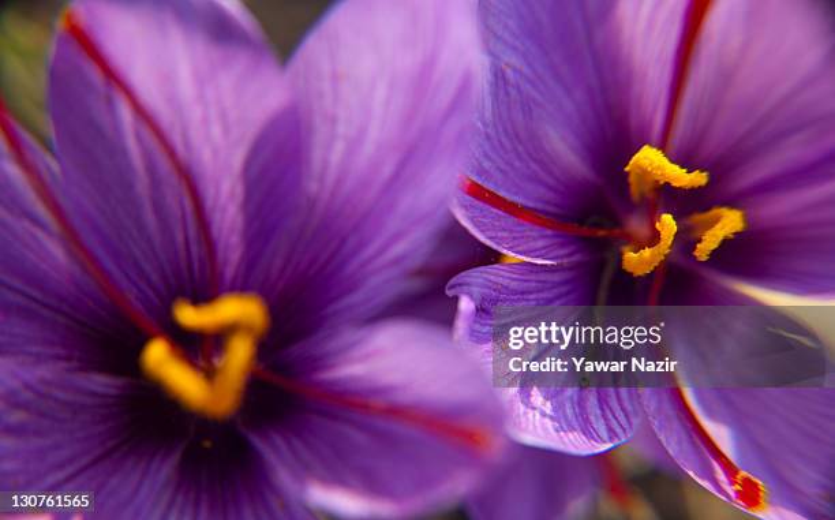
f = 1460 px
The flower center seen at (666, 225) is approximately 1.1 centimetres in width.
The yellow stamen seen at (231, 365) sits 10.9 centimetres from the camera.
